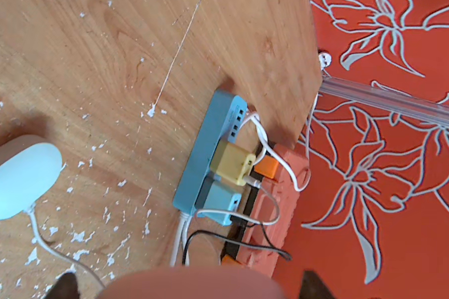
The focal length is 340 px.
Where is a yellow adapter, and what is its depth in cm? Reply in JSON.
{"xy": [233, 160], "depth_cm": 41.2}
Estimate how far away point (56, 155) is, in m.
0.246
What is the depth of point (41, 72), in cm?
24.6
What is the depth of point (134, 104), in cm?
33.4
